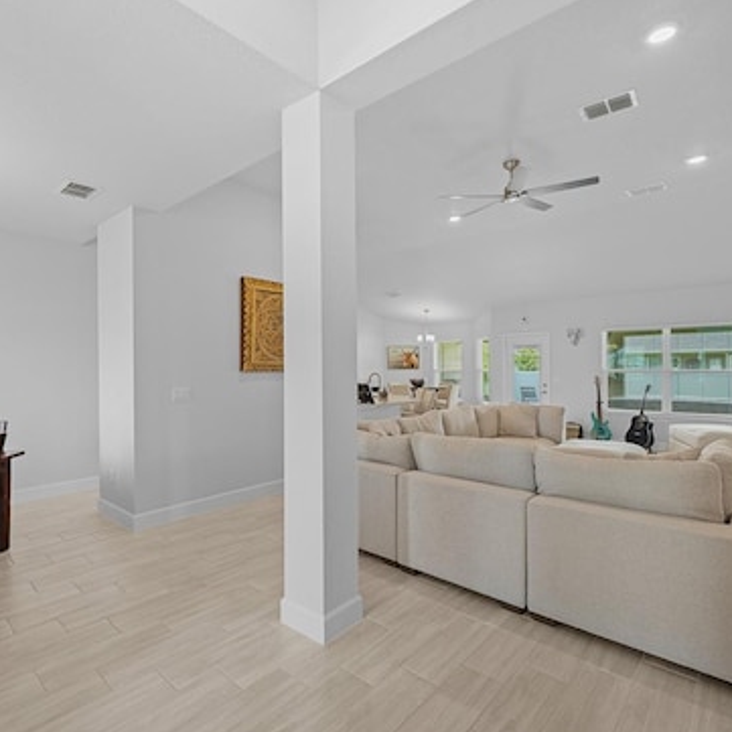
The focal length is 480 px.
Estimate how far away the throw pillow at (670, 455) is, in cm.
233.6
